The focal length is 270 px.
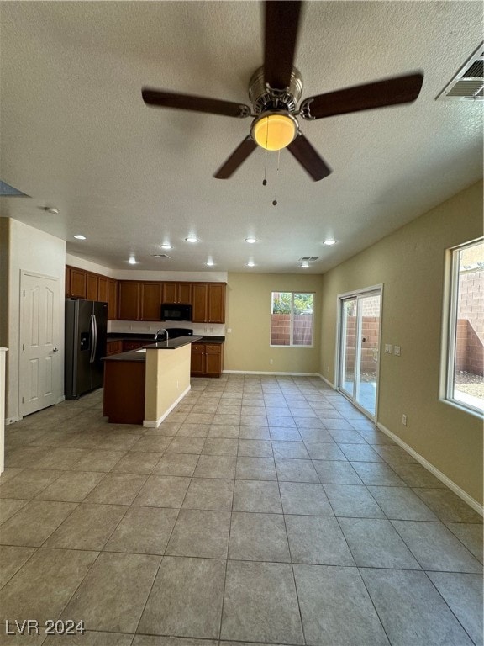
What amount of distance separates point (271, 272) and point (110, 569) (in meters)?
6.22

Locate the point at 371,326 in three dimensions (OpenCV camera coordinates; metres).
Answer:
(2.08, 0.06, 4.27)

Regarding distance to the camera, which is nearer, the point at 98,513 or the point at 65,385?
the point at 98,513

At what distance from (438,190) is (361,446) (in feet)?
9.19

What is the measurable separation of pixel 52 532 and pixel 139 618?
0.92 m

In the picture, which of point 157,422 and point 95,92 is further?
point 157,422

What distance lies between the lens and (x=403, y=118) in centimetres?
154

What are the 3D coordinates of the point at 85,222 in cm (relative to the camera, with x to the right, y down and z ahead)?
(-206, -132, 350)

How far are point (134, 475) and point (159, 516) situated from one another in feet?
2.05

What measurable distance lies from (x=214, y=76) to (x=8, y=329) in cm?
384

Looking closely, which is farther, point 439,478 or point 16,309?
point 16,309

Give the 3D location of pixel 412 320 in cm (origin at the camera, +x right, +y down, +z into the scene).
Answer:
(196, -2, 306)

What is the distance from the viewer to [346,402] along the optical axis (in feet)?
16.1

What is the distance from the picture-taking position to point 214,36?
3.72 feet

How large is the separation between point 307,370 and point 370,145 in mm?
5944

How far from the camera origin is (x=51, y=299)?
4184 mm

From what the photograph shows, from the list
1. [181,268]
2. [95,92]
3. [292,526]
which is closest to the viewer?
[95,92]

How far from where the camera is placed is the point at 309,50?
1.19m

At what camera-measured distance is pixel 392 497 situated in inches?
89.0

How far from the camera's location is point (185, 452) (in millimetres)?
2910

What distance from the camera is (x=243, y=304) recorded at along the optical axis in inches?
280

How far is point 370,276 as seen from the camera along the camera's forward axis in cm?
422

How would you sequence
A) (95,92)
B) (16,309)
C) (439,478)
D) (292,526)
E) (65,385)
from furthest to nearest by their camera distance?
1. (65,385)
2. (16,309)
3. (439,478)
4. (292,526)
5. (95,92)
